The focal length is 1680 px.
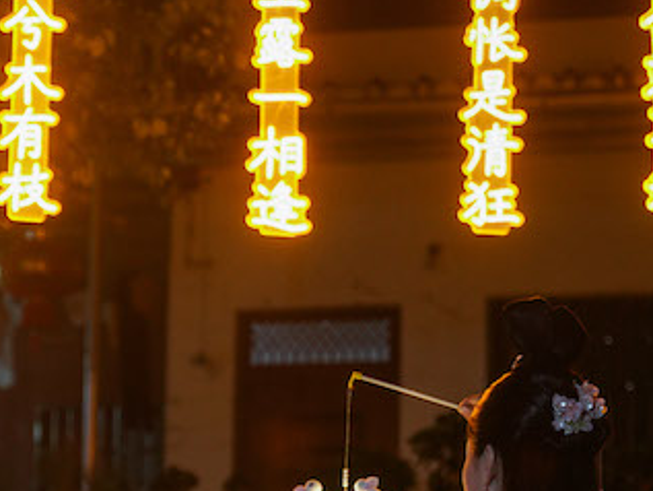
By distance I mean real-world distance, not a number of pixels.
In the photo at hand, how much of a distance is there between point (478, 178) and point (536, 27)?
3.21m

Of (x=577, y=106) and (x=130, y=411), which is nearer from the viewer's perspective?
(x=577, y=106)

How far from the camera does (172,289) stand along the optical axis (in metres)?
10.9

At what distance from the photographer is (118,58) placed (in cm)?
964

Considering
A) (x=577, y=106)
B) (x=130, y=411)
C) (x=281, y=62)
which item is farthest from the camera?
(x=130, y=411)

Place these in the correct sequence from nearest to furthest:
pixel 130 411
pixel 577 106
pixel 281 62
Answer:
pixel 281 62 → pixel 577 106 → pixel 130 411

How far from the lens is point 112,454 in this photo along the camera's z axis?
37.3ft

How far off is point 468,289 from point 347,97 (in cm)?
165

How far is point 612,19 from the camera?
10.5m

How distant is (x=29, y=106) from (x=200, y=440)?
386 cm

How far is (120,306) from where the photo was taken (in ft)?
37.1

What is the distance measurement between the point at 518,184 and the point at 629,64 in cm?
99

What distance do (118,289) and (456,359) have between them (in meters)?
2.41

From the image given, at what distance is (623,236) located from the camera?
34.1 feet

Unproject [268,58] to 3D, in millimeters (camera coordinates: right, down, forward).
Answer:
(-251, -811, 7384)

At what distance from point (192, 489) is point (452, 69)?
311 cm

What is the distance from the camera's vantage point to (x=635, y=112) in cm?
954

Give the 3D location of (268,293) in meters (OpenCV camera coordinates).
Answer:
(-0.37, 0.31, 10.73)

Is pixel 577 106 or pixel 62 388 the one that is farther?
pixel 62 388

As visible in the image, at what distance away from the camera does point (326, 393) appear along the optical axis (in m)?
10.6

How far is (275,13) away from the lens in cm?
737

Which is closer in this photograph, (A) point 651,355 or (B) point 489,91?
(B) point 489,91

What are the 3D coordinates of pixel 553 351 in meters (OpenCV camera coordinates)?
(0.53, 0.25, 3.89)
